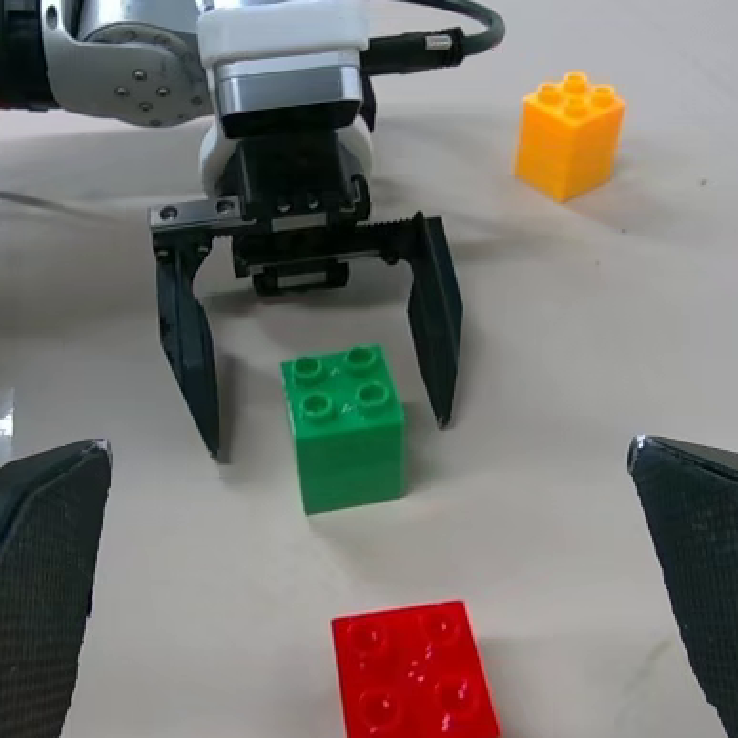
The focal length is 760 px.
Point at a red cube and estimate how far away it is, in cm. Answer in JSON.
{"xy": [418, 700], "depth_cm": 15.9}
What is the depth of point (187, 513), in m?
0.239
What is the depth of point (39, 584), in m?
0.075
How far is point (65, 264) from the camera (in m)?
0.334
